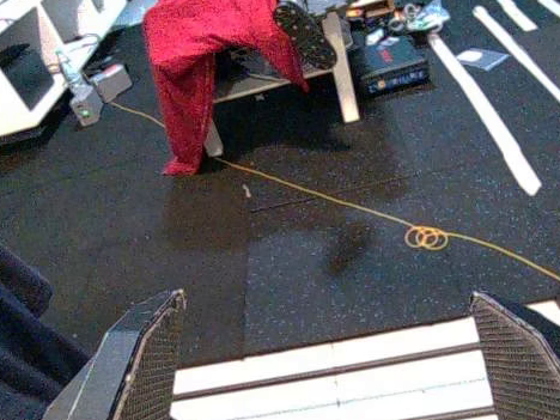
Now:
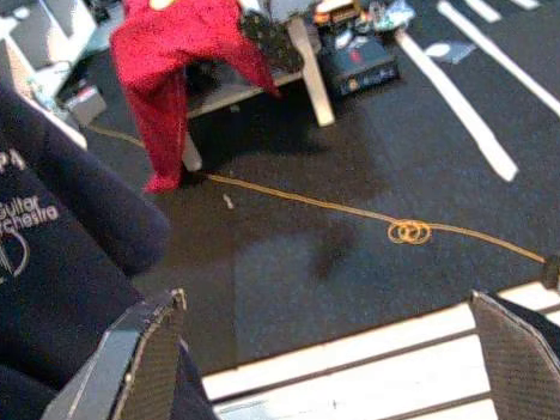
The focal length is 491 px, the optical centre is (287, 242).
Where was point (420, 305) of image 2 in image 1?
[432, 313]
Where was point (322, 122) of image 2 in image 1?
[347, 119]
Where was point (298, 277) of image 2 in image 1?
[311, 273]
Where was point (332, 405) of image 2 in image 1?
[336, 404]
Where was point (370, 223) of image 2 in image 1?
[387, 225]
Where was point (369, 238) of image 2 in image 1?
[385, 240]
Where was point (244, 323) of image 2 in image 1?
[254, 314]
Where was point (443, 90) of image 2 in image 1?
[472, 97]
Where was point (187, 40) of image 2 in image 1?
[220, 25]
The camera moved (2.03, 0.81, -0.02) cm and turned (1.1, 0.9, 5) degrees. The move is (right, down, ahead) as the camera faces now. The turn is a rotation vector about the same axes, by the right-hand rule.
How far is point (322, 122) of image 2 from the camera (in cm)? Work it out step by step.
Same point in image 1: (347, 119)
Lens distortion: small
Without the rotation = (347, 119) rotated by (-1.1, -0.9, -5) degrees = (328, 125)
Shift in x = 328 - 322 = 6 px, too small to triangulate
Depth ~ 153.3 cm
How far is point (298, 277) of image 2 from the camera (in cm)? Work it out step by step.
Same point in image 1: (311, 273)
Lens distortion: small
Without the rotation = (311, 273) rotated by (-1.1, -0.9, -5) degrees = (306, 281)
Shift in x = 306 - 298 = 8 px, too small to triangulate
Depth ~ 111.7 cm
